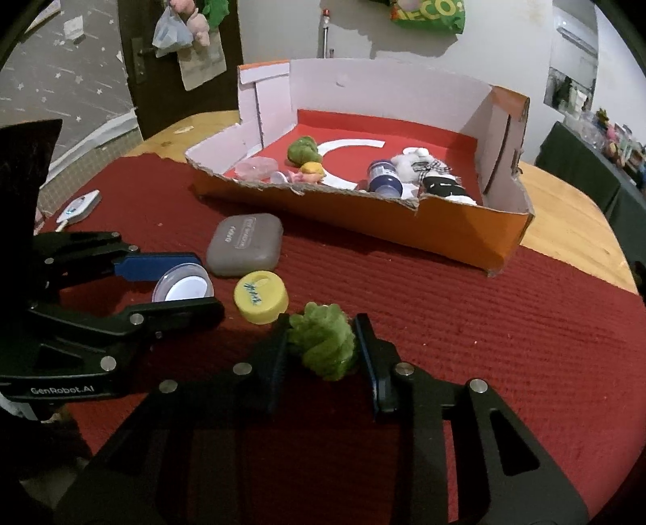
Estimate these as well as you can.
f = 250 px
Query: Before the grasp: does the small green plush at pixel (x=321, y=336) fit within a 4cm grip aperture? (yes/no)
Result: yes
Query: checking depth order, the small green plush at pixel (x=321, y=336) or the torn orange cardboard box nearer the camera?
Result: the small green plush
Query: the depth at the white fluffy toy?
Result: 21.7cm
